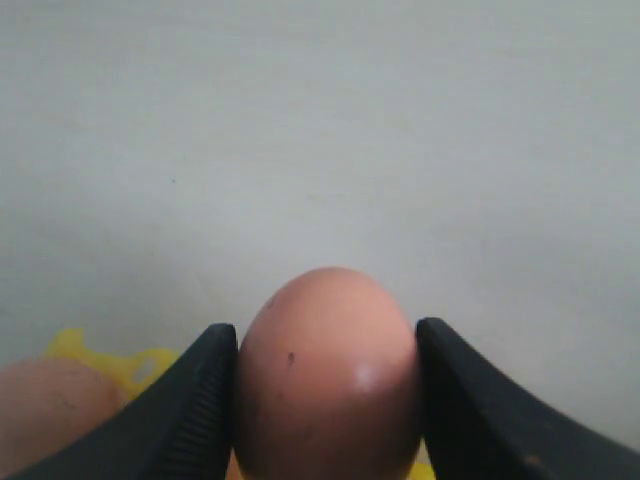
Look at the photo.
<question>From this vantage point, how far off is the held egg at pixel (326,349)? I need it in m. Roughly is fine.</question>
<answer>0.10 meters.</answer>
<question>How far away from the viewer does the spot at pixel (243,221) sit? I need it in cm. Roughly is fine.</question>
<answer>26 centimeters.</answer>
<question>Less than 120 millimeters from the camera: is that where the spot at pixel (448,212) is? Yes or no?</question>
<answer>No.</answer>
